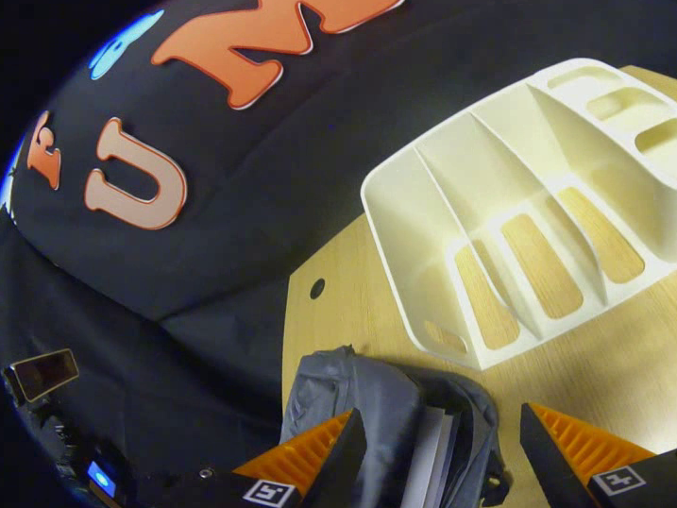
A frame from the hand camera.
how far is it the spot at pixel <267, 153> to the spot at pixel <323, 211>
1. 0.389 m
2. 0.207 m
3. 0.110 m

2. 0.207 m

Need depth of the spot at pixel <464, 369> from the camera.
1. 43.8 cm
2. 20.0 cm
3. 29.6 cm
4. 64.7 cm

3. 29.6 cm

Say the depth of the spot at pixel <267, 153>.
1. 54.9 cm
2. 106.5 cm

1. 54.9 cm

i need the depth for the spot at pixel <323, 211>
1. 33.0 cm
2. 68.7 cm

2. 68.7 cm

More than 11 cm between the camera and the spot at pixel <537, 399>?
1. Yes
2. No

1. Yes

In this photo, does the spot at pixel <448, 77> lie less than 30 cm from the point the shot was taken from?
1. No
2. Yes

1. No

